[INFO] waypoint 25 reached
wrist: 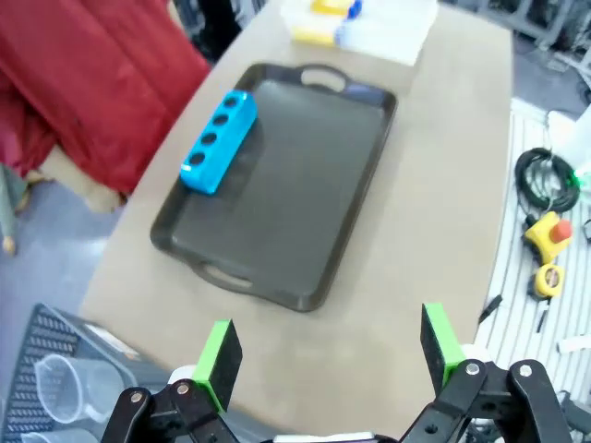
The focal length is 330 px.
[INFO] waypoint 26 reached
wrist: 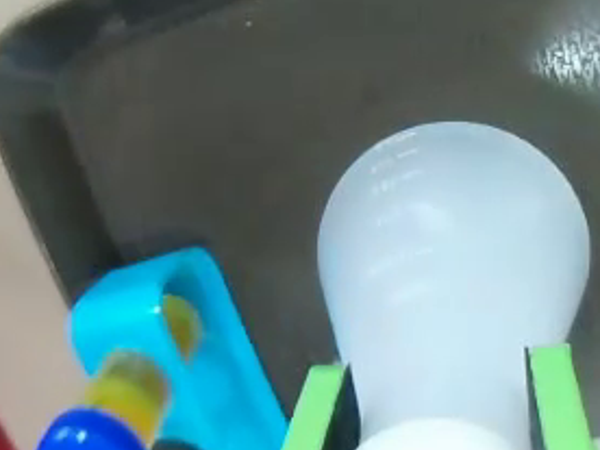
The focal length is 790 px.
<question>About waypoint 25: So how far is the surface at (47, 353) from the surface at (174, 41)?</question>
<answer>distance from the surface at (47, 353) to the surface at (174, 41) is roughly 63.2 centimetres</answer>
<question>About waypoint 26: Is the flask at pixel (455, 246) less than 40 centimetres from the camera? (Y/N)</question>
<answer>Y</answer>
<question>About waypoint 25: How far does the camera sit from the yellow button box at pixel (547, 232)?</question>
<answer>The yellow button box at pixel (547, 232) lies at roughly 51.5 centimetres from the camera.</answer>
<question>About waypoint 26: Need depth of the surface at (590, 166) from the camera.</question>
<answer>The z-distance from the camera to the surface at (590, 166) is 27.6 centimetres.</answer>
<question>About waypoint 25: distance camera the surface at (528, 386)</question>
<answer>The estimated depth of the surface at (528, 386) from the camera is 7.0 centimetres.</answer>
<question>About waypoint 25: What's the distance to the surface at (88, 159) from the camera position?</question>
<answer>The picture puts the surface at (88, 159) at a depth of 58.5 centimetres.</answer>
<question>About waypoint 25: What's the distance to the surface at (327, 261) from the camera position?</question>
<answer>The surface at (327, 261) sits 46.7 centimetres from the camera.</answer>
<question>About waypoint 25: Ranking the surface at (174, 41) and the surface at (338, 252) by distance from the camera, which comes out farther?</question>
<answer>From the camera's viewpoint, the farther of the surface at (174, 41) and the surface at (338, 252) is the surface at (174, 41).</answer>
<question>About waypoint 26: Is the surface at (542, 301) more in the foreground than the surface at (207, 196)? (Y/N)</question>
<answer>Y</answer>
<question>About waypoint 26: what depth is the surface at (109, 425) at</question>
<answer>The z-distance from the camera to the surface at (109, 425) is 22.6 centimetres.</answer>
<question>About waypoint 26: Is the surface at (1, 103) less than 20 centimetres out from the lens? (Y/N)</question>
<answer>N</answer>
